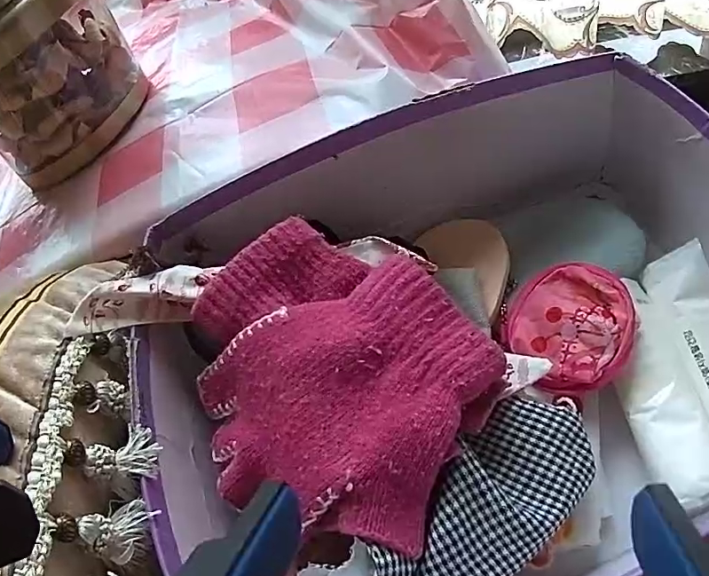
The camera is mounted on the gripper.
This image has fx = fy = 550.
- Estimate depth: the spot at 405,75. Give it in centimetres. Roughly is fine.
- 32 centimetres
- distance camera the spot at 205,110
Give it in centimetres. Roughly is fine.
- 37 centimetres
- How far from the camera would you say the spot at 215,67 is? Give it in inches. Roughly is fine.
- 16 inches
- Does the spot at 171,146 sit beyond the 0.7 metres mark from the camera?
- no
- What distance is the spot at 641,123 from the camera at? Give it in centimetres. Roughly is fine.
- 27 centimetres
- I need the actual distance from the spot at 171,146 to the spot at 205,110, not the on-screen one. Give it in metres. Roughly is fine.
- 0.04 metres
